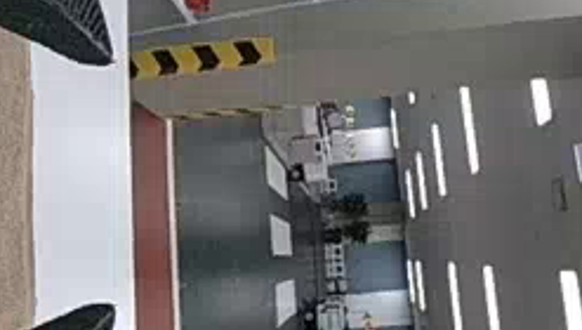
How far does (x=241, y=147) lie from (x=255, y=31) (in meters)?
3.29

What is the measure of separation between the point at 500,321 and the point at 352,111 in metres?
5.67

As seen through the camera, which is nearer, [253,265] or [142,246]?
[142,246]

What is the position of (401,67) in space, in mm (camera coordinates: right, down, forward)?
(552, -484, 2537)

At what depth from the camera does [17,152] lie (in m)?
0.42

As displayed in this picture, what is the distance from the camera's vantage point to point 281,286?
718.8 cm

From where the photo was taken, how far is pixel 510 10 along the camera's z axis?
216.1 cm

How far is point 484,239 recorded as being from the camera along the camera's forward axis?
6427 mm

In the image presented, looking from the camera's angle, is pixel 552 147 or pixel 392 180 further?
pixel 392 180

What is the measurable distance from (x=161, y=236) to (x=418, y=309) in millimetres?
8356

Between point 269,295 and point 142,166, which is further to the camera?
point 269,295

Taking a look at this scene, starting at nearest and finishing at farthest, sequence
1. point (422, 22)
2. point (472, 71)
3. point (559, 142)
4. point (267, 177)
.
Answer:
point (422, 22) < point (472, 71) < point (559, 142) < point (267, 177)

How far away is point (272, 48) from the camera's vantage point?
7.546 ft

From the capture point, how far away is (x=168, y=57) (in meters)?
2.36

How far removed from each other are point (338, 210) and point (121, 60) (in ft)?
34.08

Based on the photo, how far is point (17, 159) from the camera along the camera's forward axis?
420mm

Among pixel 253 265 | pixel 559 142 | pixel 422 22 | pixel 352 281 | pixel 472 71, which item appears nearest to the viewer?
pixel 422 22

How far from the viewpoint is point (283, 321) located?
7.02 m

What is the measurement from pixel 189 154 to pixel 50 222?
3.33m

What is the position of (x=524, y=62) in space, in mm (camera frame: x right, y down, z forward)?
(1204, -528, 2599)

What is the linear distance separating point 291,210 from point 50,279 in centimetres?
839.7

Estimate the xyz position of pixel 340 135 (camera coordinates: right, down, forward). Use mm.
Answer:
(1031, -600, 10567)

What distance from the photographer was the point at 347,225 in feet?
35.61
